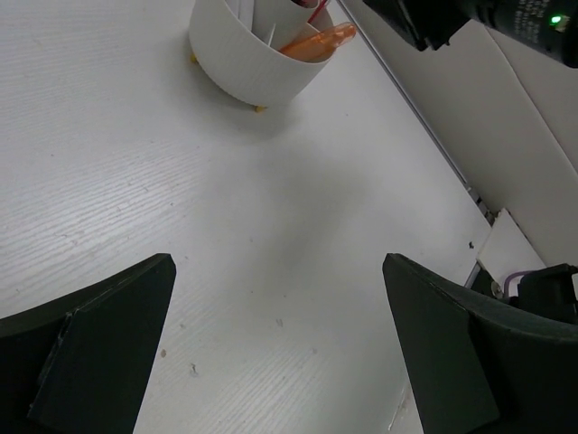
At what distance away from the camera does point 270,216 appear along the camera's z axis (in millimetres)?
372

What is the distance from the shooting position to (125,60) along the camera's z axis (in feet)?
1.128

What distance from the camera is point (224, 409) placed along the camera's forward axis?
27.8 cm

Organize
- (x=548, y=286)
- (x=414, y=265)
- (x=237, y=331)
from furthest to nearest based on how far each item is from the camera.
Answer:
(x=548, y=286) > (x=237, y=331) > (x=414, y=265)

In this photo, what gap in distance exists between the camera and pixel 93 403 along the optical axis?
91 millimetres

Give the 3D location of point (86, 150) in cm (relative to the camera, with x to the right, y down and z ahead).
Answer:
(-17.1, -5.9, 29.2)

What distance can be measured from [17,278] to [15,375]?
21.6 cm

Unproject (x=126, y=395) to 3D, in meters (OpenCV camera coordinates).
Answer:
(-0.051, 0.054, 0.109)

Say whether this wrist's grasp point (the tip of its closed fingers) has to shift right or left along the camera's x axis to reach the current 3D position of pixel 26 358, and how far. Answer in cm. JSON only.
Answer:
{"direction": "left", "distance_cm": 4.6}

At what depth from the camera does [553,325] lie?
74mm

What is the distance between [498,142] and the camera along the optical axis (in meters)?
0.640

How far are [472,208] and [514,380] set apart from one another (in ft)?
2.072

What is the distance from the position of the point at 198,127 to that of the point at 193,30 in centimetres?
9.7

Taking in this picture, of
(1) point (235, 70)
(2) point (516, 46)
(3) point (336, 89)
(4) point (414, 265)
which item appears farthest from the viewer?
(2) point (516, 46)

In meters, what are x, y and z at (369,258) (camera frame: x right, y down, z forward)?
(0.096, 0.044, 0.432)

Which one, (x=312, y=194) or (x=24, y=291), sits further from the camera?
(x=312, y=194)

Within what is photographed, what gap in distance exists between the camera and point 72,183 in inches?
10.90

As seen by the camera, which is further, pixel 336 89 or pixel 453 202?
pixel 453 202

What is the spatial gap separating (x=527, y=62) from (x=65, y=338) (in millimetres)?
703

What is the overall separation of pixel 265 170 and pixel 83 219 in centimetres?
18.6

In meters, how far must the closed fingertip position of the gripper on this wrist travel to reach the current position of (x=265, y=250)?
0.205

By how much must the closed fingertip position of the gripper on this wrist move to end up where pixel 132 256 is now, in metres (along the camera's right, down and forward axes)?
(-0.122, 0.011, 0.132)

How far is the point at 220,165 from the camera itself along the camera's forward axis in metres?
0.361

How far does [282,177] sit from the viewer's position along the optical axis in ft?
1.319

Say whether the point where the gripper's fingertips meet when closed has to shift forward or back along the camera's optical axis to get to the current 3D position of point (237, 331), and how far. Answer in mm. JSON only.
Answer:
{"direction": "forward", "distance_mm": 158}

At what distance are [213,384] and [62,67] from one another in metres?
0.300

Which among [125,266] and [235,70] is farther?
[235,70]
